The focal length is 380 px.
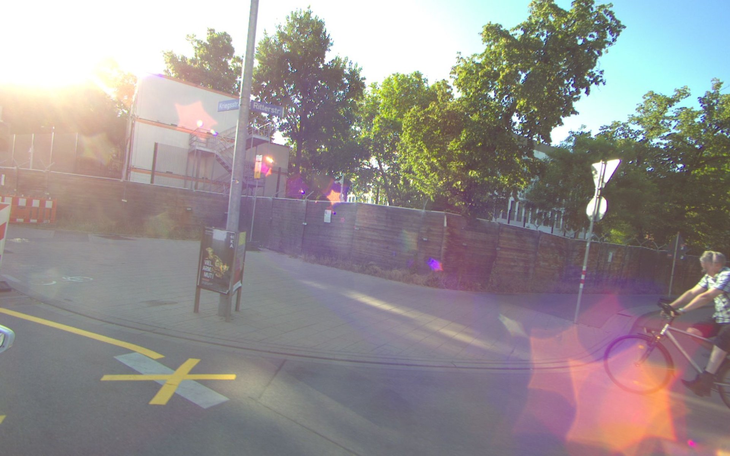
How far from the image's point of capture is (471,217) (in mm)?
11697

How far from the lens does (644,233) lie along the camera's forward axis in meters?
27.6

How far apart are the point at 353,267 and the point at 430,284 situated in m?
2.82

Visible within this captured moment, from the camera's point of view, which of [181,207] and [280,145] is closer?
[181,207]

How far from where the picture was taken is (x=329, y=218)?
1335cm

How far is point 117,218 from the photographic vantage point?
51.1ft

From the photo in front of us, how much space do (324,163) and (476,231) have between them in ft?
102

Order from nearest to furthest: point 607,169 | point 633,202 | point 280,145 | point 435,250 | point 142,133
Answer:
point 607,169, point 435,250, point 633,202, point 142,133, point 280,145

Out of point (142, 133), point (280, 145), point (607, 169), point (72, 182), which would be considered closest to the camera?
point (607, 169)

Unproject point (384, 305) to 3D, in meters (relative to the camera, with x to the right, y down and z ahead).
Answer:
(0.37, 1.34, 7.77)

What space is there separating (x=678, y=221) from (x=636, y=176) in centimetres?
1063

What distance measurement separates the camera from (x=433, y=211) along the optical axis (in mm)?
12630

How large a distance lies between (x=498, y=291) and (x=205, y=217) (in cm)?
1320

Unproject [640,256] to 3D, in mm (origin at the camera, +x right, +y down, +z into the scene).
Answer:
(14126, 912, 19344)

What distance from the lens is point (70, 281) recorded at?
6779mm

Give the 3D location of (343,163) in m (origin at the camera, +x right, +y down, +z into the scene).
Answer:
(-2.54, -7.89, 41.17)

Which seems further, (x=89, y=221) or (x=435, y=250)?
(x=89, y=221)

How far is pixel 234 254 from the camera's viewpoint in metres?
5.29

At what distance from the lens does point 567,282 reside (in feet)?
50.0

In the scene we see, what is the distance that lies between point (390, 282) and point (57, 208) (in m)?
12.7

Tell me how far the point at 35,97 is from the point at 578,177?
121 feet

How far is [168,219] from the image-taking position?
54.5 ft
